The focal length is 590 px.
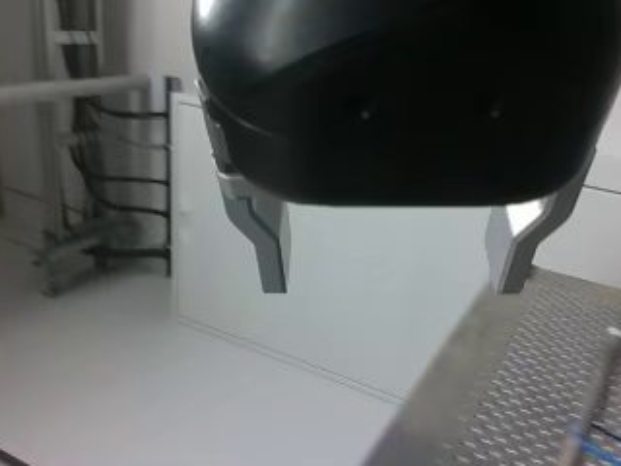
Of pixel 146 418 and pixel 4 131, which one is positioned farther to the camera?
pixel 4 131

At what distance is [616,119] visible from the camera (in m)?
1.326

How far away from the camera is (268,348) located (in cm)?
170.2

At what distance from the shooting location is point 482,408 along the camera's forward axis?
1.638 ft

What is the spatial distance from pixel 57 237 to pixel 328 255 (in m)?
0.928

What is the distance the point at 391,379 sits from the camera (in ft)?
5.041

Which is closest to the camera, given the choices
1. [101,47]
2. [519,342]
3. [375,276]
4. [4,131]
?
[519,342]

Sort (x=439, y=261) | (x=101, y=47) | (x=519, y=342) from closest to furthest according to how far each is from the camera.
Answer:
(x=519, y=342) → (x=439, y=261) → (x=101, y=47)

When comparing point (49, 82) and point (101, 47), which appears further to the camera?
point (101, 47)

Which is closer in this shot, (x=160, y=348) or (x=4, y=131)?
(x=160, y=348)

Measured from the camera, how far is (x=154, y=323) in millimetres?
1839

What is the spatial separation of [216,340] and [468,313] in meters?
1.231

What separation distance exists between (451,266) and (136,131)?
1148 mm

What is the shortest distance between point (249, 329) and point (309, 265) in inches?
12.14

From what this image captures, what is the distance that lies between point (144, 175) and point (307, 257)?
763 mm

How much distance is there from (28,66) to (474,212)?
1.276m

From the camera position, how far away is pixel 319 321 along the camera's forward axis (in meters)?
1.589

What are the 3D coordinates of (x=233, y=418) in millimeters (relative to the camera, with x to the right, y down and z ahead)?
(-190, 460, 1467)

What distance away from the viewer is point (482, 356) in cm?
57.9

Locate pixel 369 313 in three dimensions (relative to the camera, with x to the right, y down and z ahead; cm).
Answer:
(15.2, 20.8, 150.5)

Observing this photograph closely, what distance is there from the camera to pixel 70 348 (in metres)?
1.695

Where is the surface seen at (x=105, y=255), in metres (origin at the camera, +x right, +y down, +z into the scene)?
(-0.699, 0.078, 2.072)

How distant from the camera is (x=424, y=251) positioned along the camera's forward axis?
1383 mm
